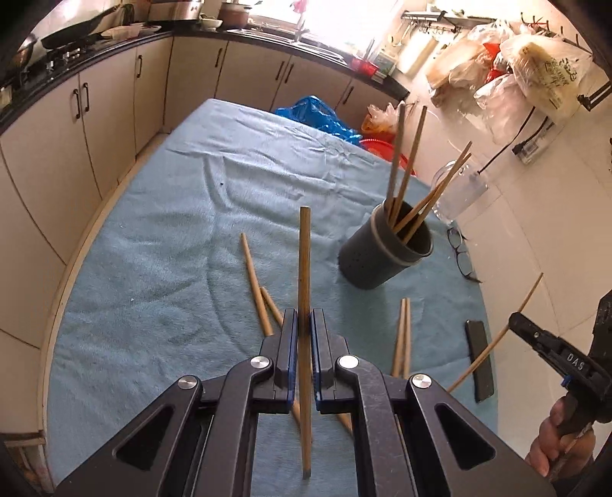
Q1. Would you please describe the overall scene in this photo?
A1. A kitchen table covered with a light blue cloth holds a dark grey cup with wooden sticks in it, and more sticks lie loose on the cloth. A black gripper reaches in from the bottom of the view, and a second, hand-held one is visible at the right. Pale cabinets with a dark countertop run behind the table, and plastic bags hang on the wall at the right.

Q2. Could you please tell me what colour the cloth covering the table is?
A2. Light blue

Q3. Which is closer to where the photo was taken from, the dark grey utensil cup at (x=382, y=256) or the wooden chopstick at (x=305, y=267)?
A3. the wooden chopstick

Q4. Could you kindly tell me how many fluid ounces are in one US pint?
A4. 16 US fluid ounces

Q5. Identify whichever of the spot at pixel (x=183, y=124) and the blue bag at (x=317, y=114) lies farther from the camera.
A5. the blue bag at (x=317, y=114)

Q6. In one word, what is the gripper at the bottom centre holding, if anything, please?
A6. Stick

